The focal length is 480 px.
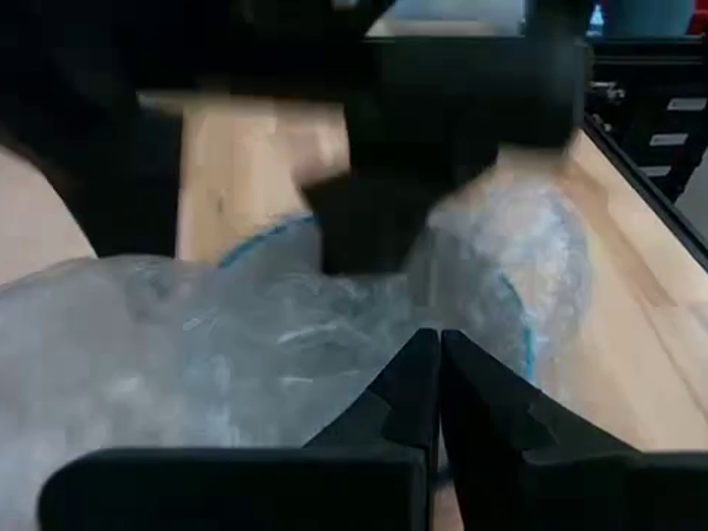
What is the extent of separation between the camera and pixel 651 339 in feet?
0.756

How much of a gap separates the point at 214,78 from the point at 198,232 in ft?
0.592

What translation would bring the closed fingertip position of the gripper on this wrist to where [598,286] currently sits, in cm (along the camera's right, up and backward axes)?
(11.7, 0.8, -14.8)

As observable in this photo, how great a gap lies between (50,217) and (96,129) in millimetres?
181

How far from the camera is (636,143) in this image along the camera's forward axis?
54.2 centimetres

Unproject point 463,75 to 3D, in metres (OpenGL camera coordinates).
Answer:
(0.019, 0.032, -0.079)

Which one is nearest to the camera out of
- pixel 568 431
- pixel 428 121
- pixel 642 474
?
pixel 642 474

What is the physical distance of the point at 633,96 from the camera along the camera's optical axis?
0.505 meters

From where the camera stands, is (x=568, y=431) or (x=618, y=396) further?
(x=618, y=396)

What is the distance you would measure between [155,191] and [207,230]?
12.1 cm

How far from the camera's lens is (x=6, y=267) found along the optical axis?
0.880 ft

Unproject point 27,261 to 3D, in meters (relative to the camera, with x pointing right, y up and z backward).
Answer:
(-0.174, 0.002, -0.271)

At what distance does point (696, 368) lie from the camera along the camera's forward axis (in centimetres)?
21.8

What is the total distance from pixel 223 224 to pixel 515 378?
243 millimetres

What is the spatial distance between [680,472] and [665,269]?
0.933 ft

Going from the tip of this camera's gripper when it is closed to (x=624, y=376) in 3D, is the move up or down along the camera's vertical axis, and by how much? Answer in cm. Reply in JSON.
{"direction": "down", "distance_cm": 3.3}

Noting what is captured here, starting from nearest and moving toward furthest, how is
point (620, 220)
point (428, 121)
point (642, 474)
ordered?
point (642, 474) → point (428, 121) → point (620, 220)

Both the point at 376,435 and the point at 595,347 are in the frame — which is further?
the point at 595,347

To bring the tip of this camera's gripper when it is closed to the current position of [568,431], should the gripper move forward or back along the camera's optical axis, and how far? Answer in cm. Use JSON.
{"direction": "back", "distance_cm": 4.8}

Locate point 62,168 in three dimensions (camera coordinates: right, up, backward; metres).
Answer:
(-0.083, 0.028, -0.144)

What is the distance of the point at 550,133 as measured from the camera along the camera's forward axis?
7.6 centimetres

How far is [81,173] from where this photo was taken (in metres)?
0.149

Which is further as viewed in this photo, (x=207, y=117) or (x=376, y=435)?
(x=207, y=117)

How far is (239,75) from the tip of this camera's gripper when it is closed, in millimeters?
82

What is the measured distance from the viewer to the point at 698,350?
22.5 cm

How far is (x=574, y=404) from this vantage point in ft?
0.676

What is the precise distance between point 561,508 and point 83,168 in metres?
0.153
